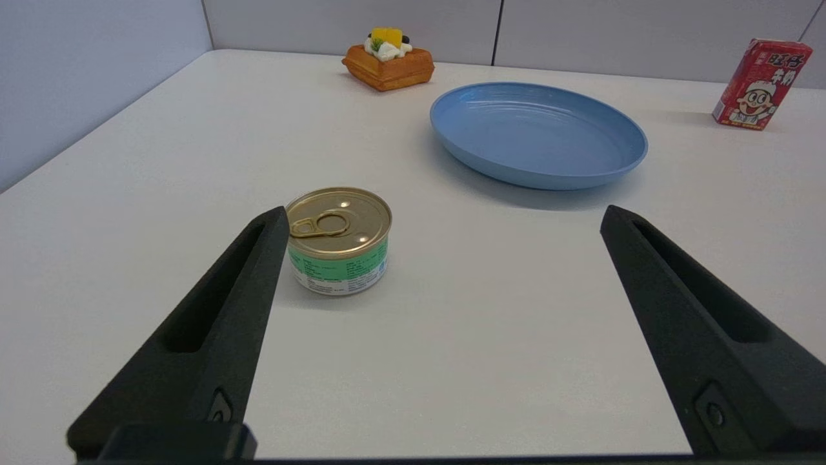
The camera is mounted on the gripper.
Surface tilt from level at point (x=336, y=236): 1 deg
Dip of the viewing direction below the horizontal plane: 39 deg
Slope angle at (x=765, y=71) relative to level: 86 deg
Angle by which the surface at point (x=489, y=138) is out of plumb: 88 deg
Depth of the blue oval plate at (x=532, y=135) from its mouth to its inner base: 2.3 cm
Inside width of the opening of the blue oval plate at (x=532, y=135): 18.6 cm
